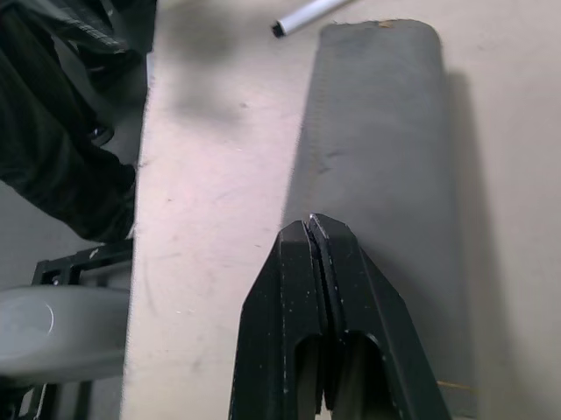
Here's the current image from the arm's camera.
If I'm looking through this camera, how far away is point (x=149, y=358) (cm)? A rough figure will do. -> 14 cm
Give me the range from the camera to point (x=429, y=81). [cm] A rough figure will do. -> 13 cm
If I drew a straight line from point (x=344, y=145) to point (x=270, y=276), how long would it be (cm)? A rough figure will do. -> 6 cm
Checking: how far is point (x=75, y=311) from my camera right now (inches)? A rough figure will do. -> 14 in
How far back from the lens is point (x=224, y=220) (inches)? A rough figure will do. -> 6 in
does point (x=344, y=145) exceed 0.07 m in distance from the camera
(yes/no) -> Yes
